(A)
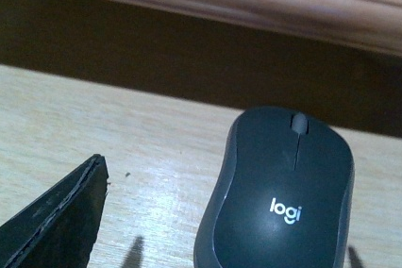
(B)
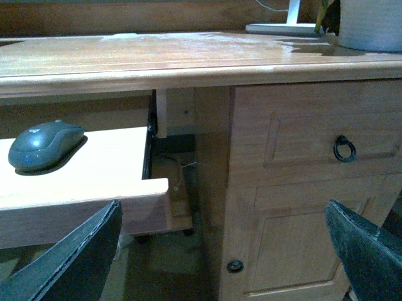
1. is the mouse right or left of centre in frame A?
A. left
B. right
B
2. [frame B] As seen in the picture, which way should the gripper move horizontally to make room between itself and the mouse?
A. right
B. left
A
